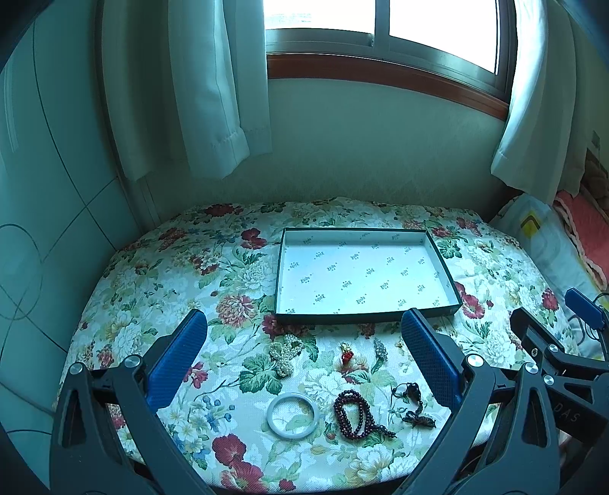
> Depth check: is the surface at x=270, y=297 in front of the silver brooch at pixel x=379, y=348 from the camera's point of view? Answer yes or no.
no
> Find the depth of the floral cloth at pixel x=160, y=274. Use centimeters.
~43.9 centimeters
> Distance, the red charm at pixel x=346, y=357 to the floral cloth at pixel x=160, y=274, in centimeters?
~40.9 centimeters
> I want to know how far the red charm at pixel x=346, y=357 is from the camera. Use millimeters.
~311 millimeters
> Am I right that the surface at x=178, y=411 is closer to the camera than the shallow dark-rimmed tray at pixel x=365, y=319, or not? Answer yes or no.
yes
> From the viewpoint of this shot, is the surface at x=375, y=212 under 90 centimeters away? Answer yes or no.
yes
